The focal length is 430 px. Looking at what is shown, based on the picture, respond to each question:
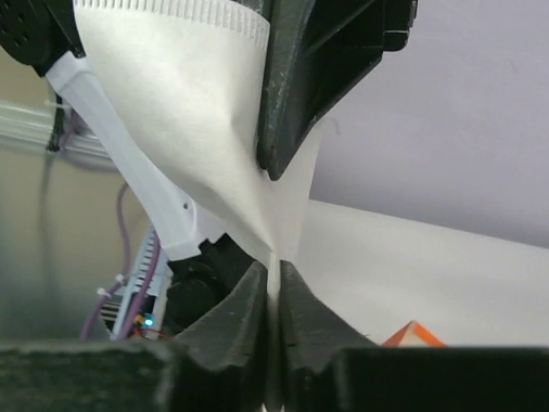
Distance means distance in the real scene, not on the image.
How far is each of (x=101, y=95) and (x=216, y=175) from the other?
0.876 feet

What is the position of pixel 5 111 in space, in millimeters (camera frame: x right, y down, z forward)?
(-409, -145, 646)

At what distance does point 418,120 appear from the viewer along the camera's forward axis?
669 millimetres

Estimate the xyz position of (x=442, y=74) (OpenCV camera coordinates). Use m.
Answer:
(0.243, -0.191, 0.619)

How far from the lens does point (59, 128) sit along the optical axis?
64.7cm

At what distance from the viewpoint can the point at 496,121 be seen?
0.67m

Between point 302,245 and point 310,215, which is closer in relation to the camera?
point 302,245

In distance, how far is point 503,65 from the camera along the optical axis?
60.8 centimetres

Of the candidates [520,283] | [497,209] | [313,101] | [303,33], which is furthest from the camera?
[497,209]

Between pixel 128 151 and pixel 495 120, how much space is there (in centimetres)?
56.5

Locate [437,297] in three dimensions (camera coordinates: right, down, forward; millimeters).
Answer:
(242, 136, 622)

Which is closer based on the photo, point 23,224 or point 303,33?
point 303,33

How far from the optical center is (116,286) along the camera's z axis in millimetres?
498

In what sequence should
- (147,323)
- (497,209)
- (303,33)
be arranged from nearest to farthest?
(303,33) < (147,323) < (497,209)

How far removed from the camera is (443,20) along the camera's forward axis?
57.0 cm

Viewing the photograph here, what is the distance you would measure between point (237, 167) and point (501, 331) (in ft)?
2.06

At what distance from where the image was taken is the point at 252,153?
0.405ft

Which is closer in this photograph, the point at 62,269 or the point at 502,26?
the point at 62,269

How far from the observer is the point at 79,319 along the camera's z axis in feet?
1.51

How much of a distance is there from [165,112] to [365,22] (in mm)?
92

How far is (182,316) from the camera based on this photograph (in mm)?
433

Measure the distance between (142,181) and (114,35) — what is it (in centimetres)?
28.4

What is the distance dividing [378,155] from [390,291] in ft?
0.77
